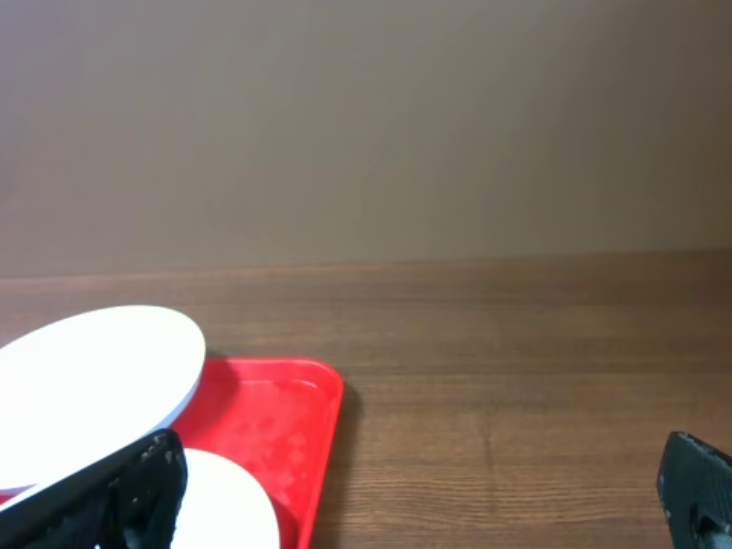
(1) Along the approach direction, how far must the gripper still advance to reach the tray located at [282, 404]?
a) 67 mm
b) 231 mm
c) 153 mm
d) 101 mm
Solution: b) 231 mm
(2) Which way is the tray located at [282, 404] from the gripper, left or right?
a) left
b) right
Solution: a) left
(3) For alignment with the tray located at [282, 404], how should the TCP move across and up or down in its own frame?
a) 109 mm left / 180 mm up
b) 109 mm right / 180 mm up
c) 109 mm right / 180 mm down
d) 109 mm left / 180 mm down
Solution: d) 109 mm left / 180 mm down
